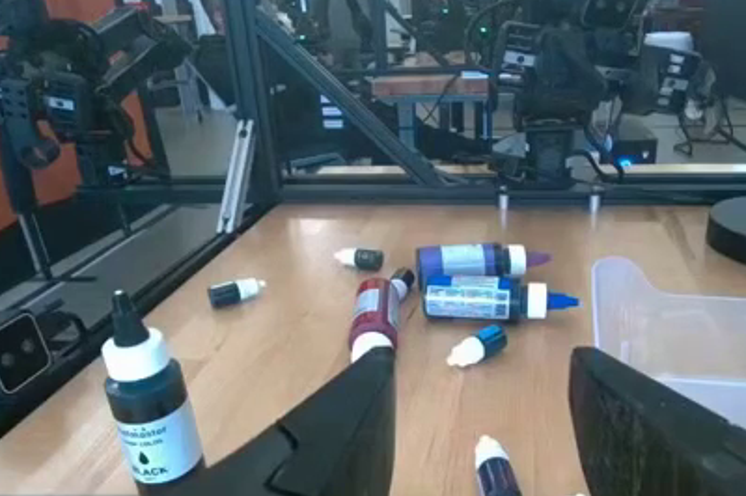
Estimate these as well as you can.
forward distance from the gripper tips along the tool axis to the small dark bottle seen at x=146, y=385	14.9 cm
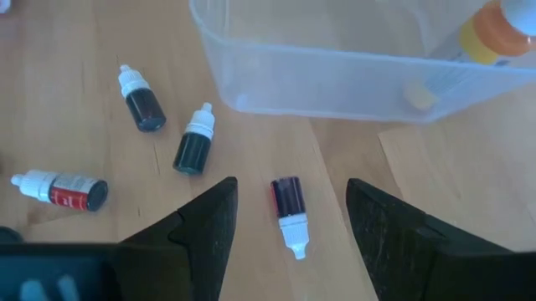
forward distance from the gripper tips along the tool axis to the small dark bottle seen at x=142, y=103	7.7 cm
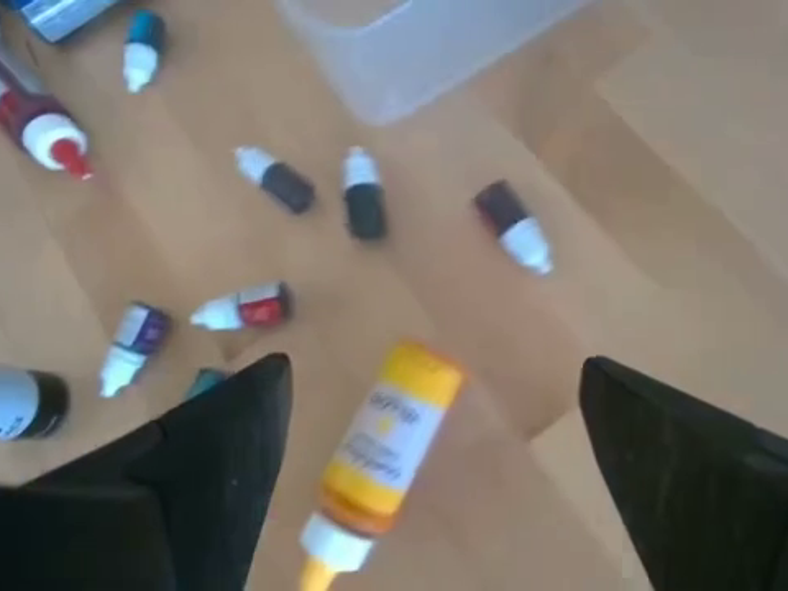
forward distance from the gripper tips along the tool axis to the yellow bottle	8.3 cm
